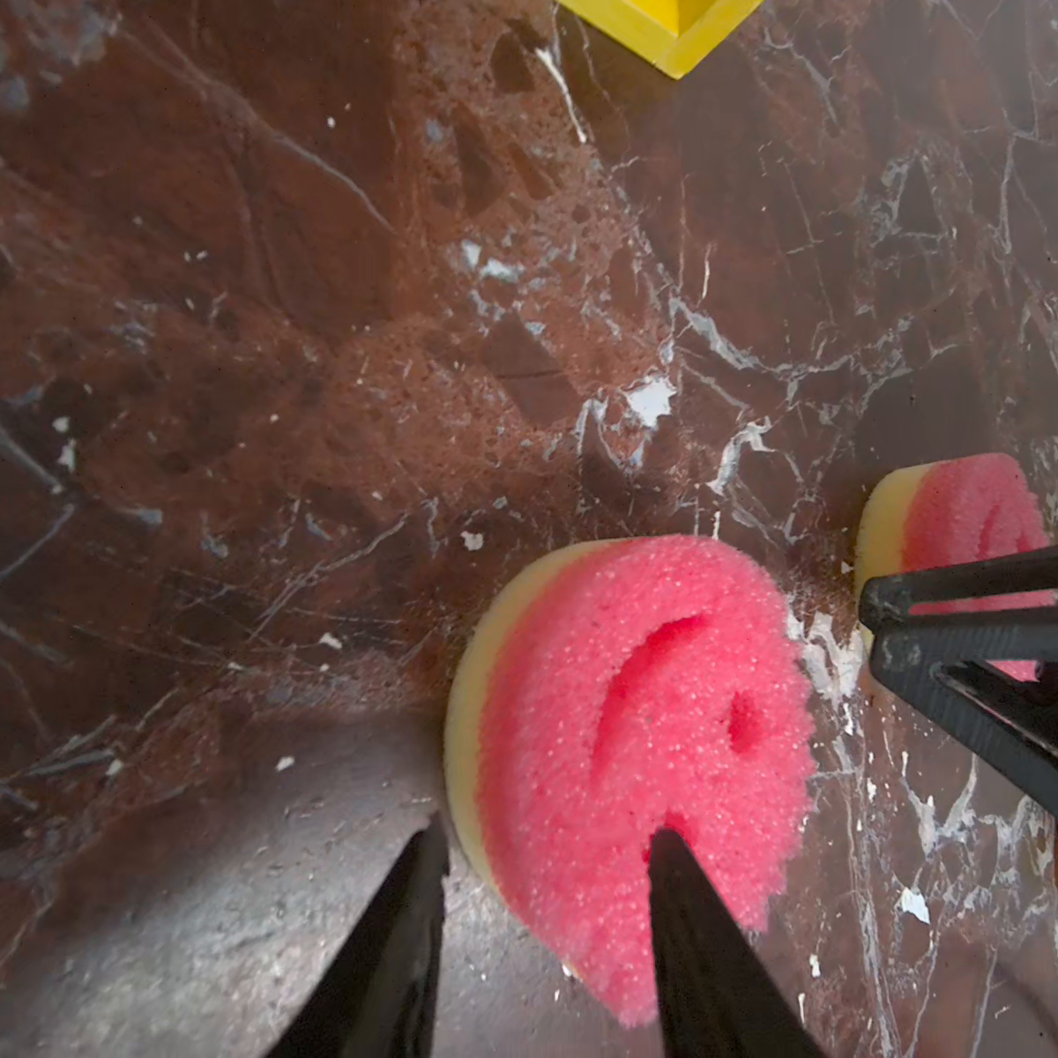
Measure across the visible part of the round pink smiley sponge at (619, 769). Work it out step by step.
Real size ≈ 9.8 cm
Edge pixels: (492, 884), (785, 622)
Size in pixels = √((785 − 492)² + (884 − 622)²) = 393 px
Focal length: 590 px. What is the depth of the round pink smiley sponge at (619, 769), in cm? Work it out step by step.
Depth = focal length × real size ÷ size in pixels = 590 × 9.8 ÷ 393 = 14.7 cm
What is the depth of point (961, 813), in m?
0.290
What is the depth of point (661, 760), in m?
0.138
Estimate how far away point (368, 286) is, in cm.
14.6
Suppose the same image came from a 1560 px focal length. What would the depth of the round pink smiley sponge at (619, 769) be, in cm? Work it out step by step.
Depth = focal length × real size ÷ size in pixels = 1560 × 9.8 ÷ 393 = 38.9 cm
